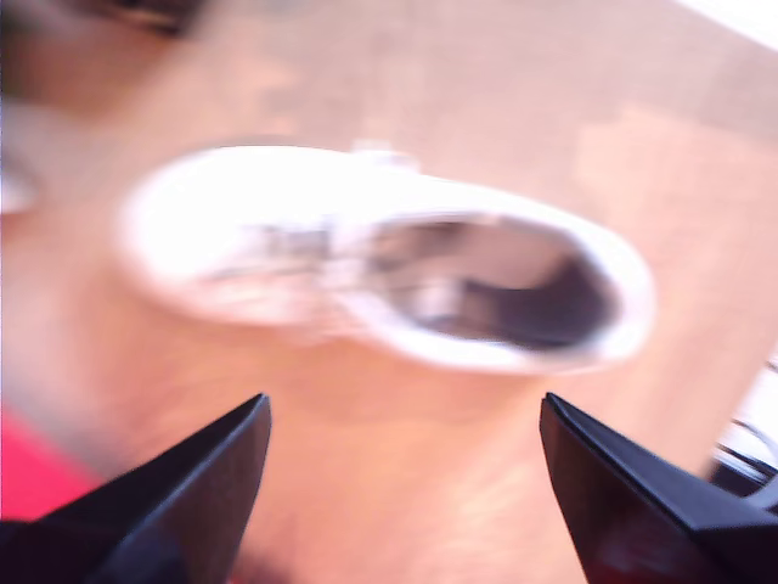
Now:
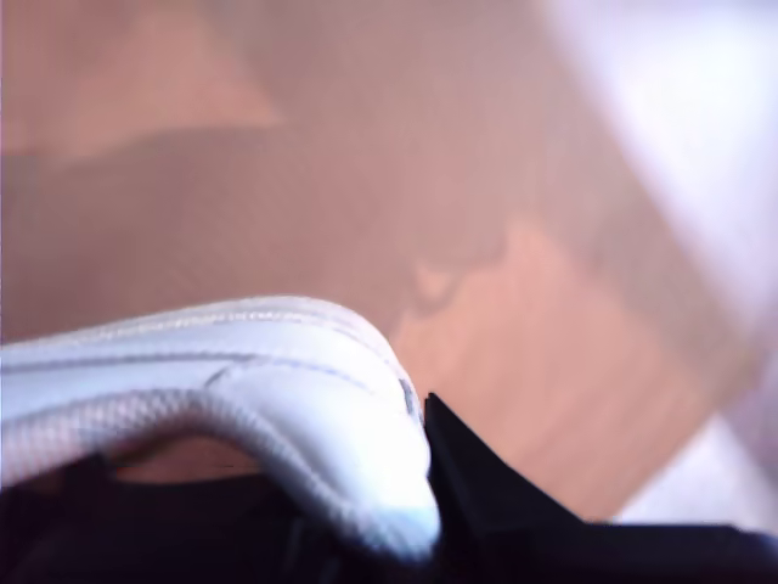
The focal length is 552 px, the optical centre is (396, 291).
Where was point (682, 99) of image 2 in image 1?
out of view
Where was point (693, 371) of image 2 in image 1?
out of view
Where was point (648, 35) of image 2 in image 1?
out of view
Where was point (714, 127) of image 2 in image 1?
out of view
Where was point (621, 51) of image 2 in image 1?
out of view
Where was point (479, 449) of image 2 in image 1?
on the gripper
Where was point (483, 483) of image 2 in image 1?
on the gripper
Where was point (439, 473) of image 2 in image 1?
on the gripper
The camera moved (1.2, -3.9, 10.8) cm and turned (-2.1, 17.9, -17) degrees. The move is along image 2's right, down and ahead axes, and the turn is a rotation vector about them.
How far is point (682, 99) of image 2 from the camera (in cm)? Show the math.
Match in image 1: out of view, so can't triangulate
Estimated depth ~ 23.3 cm
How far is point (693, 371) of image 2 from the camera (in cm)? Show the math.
Match in image 1: out of view, so can't triangulate
Estimated depth ~ 24.7 cm
